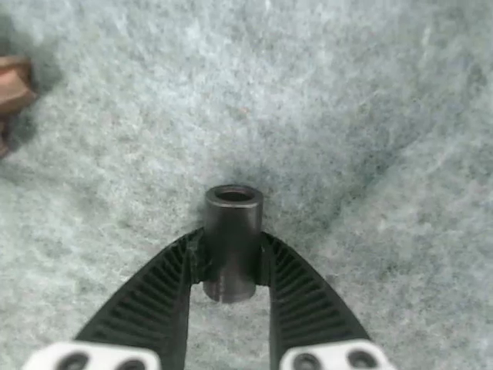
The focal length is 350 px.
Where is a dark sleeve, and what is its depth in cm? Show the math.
Location: (232, 230)
Endpoints: (232, 302), (234, 184)
Apparent size = sqrt((234 - 232)**2 + (302 - 184)**2) = 118 px
Real size ~ 3.7 cm
Distance from the camera = focal length * real size / apparent size = 350 * 3.7 / 118 = 11.0 cm
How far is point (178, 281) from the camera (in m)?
0.098
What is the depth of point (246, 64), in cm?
10.4
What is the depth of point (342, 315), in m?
0.086
